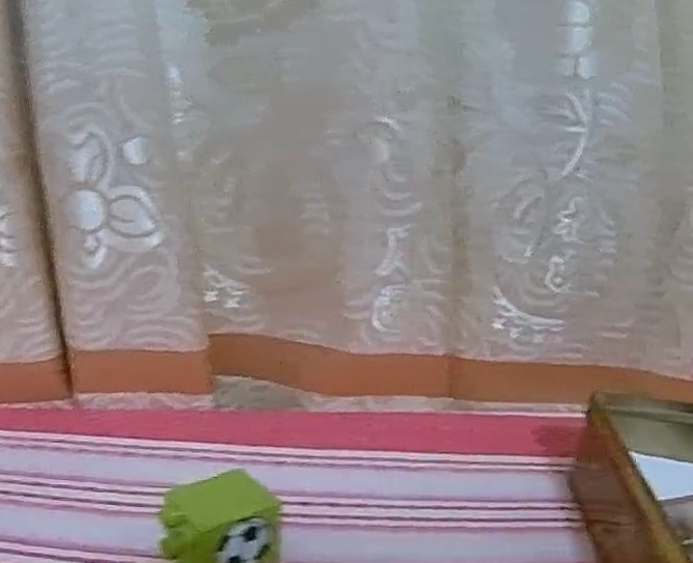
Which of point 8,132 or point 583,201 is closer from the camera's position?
point 8,132

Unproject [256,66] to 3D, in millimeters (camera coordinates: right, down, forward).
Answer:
(-46, -126, 354)

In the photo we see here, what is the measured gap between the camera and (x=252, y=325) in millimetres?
398

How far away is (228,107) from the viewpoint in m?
0.365

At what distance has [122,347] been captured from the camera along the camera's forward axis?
0.358 meters

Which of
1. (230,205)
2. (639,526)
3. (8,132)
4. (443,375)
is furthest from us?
(443,375)

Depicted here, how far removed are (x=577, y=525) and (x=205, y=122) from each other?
1.003ft

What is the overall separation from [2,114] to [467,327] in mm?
309

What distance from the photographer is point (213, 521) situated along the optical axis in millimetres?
225

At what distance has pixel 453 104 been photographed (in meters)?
0.380

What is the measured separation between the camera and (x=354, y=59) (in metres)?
0.337

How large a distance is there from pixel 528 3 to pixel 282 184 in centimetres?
19.3

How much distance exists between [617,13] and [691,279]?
197 mm

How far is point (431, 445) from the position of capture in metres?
0.363

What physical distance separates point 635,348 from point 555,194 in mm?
136

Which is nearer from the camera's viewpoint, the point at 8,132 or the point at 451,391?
the point at 8,132

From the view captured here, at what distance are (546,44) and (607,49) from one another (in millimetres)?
42

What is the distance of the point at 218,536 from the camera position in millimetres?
223

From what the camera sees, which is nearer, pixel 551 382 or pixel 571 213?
pixel 571 213

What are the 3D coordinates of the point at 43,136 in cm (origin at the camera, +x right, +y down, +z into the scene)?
(-15.6, -8.4, 30.6)

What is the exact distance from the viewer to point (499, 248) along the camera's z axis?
398 mm

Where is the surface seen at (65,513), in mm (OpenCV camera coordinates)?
(-129, 107, 259)

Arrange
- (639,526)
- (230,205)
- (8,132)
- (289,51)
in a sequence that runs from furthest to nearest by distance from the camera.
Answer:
(230,205)
(289,51)
(8,132)
(639,526)
